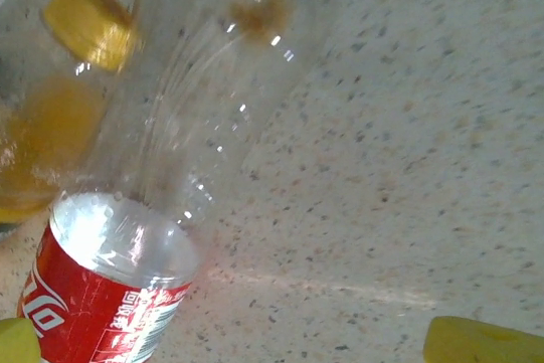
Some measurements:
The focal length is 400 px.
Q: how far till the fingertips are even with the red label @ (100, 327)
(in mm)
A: That'd be 34 mm.
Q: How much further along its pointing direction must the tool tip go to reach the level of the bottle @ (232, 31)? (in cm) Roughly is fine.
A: 5 cm ahead.
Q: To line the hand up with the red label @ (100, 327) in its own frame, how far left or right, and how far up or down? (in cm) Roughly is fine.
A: To center the red label @ (100, 327) on the tool axis, the gripper moves 4 cm to the left and 3 cm down.
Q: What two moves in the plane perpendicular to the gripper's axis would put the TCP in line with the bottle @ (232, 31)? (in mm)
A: In the end effector's frame, pointing the fingers straight at the bottle @ (232, 31) calls for a shift of 1 mm to the right and 63 mm up.
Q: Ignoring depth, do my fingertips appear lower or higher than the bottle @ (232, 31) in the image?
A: The fingertips are lower in the image.
